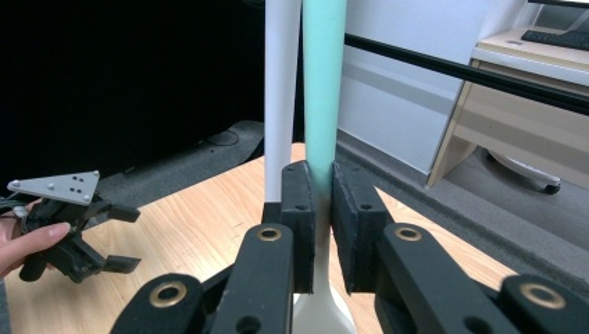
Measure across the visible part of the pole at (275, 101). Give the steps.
Real span: about 1.8 cm
Endpoints: (265, 101), (294, 101)
Apparent span = 294 - 265 = 29 px
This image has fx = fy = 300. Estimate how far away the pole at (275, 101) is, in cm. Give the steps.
Distance from the camera = focal length * real span / apparent span = 300 * 1.8 / 29 = 18.6 cm
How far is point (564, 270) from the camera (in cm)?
122.2
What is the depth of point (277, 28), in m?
0.156
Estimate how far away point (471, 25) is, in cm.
118.7
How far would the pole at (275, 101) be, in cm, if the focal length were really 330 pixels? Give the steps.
Distance from the camera = focal length * real span / apparent span = 330 * 1.8 / 29 = 20.5 cm
